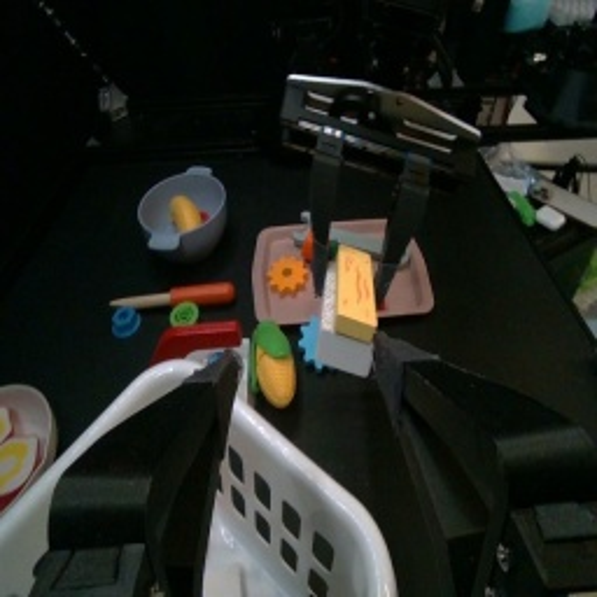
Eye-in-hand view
- When you look at this photo, can you tell me which of the two, point (173, 211) or point (61, 378), is positioned farther away from the camera that took it?
= point (173, 211)
- Depth to point (281, 474), please. Report lengths in centimetres. Number only.
= 22.9
- How long would a straight line from point (96, 152) to point (281, 474) be, in centimetres? Number only.
= 69.1
